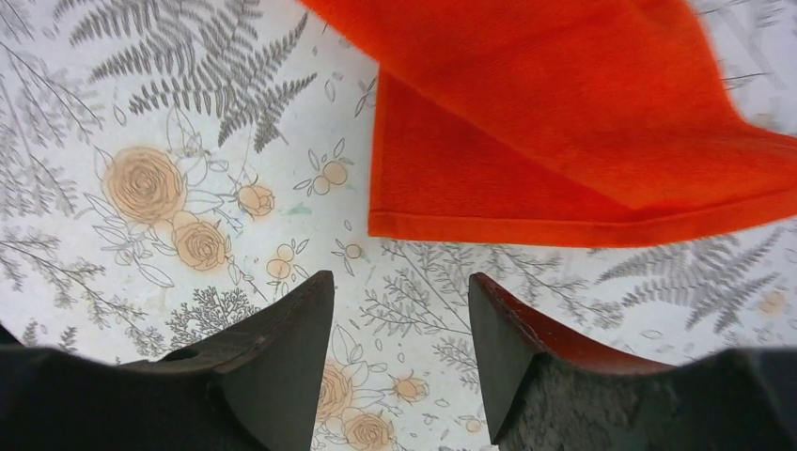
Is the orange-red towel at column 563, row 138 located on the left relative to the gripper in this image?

No

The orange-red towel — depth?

20.8 cm

